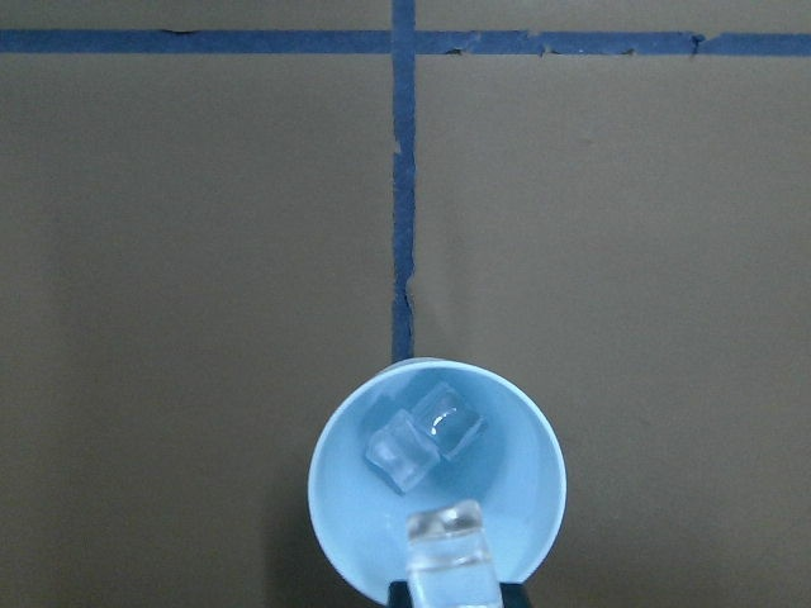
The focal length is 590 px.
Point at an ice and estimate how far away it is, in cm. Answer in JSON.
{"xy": [451, 573], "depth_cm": 15.5}
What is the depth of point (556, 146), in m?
0.25
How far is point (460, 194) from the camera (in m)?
0.25
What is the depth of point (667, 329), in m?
0.26
